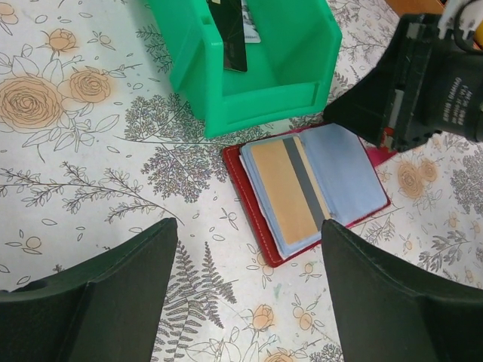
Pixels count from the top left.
I need the length of the gold-tan card @ column 296, row 199. (Unit: m) -> Around 0.086 meters
Say the depth of the gold-tan card @ column 296, row 199. (Unit: m) -> Around 0.274 meters
How far away does the black card @ column 233, row 23 sit from the point where this was shot in m? -> Around 0.306 meters
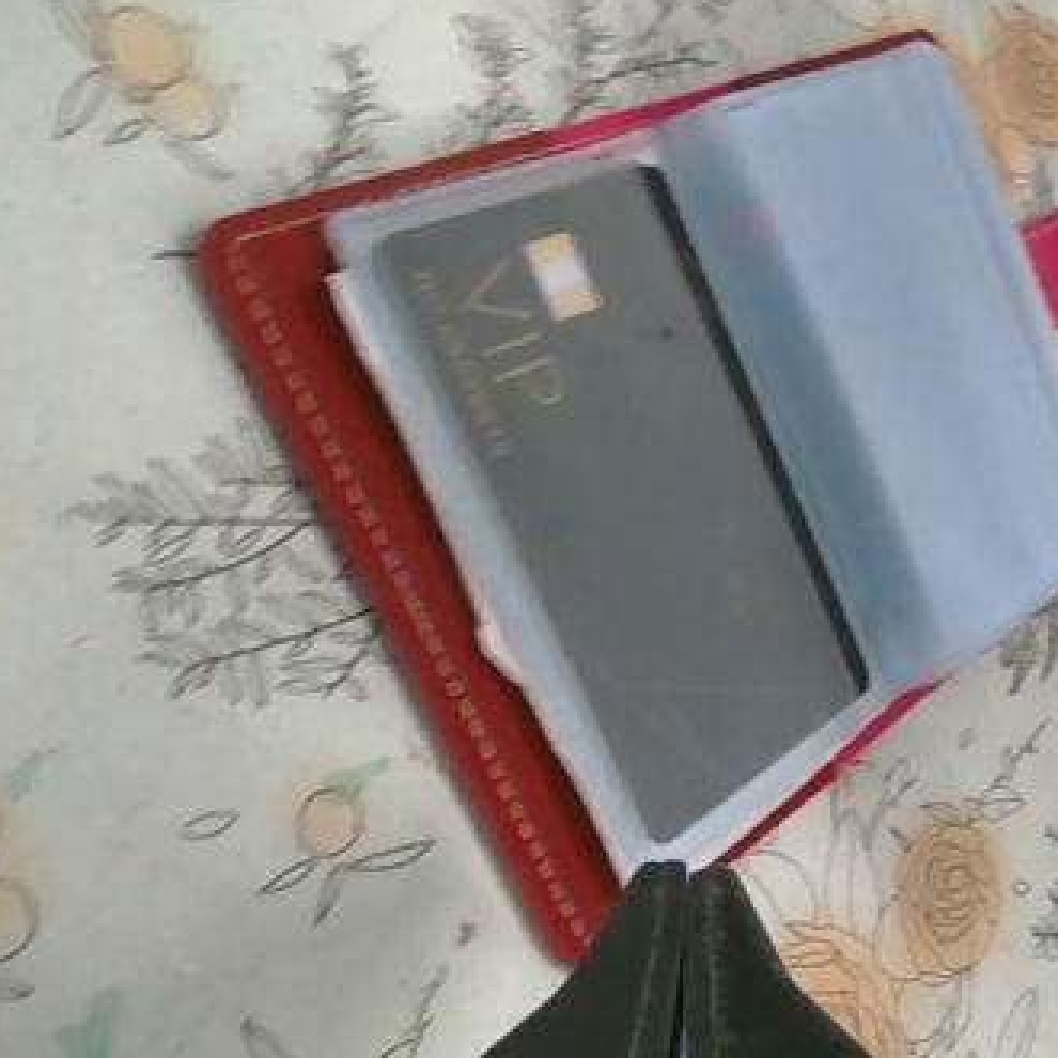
I need the length of the black card @ column 565, row 325. (Unit: m) -> Around 0.085 meters
Say the depth of the black card @ column 565, row 325. (Unit: m) -> Around 0.185 meters
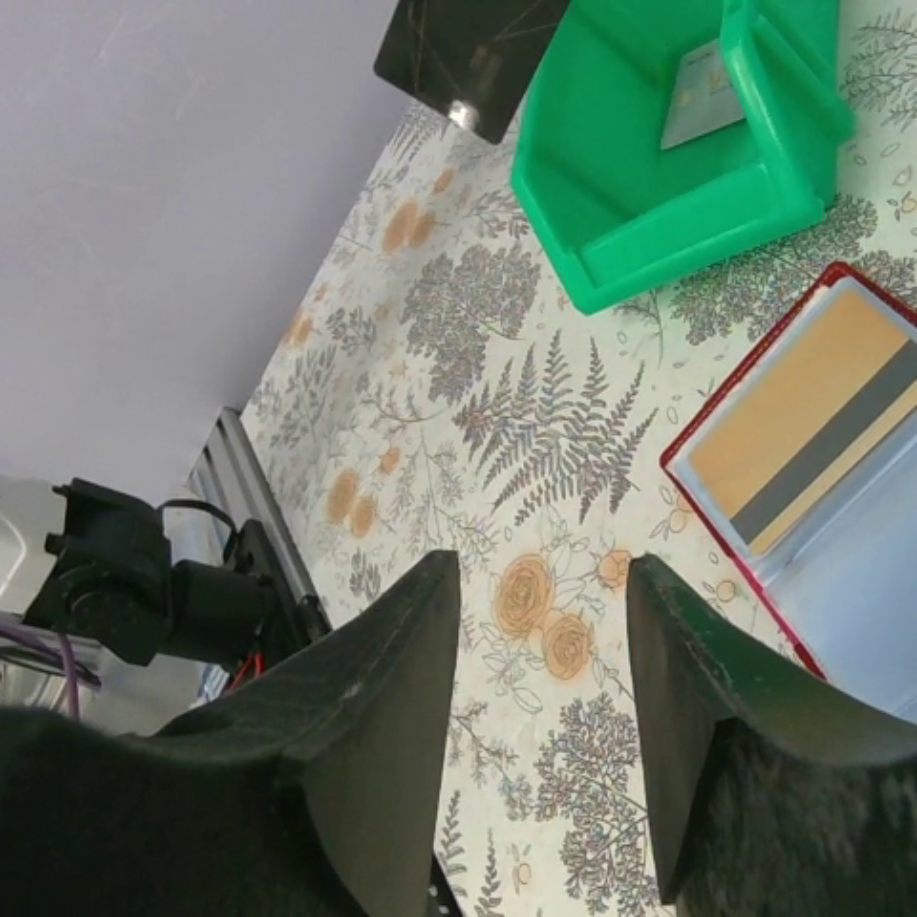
Say the depth of the gold-tan card @ column 851, row 377. (Unit: m) -> Around 0.276 meters
